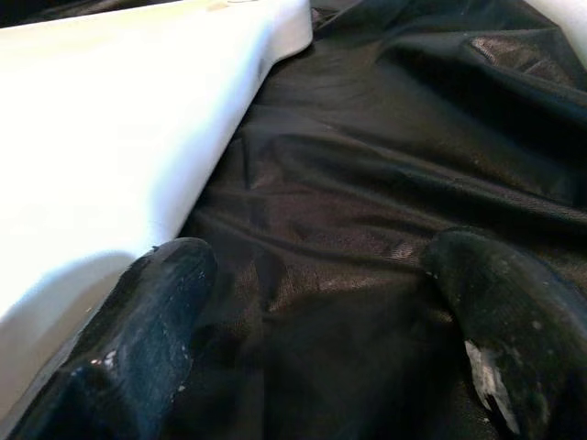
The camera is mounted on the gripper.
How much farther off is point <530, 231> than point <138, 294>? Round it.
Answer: 4 cm
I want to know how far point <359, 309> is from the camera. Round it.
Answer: 10 cm
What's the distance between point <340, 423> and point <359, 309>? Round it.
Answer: 3 cm
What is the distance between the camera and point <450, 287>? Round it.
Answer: 9 cm
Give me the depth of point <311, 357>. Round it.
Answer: 9 cm
